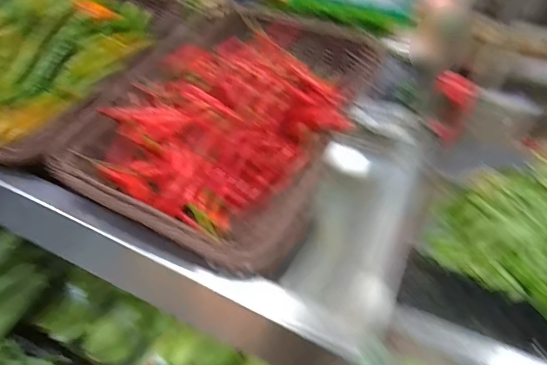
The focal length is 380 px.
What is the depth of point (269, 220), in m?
0.38
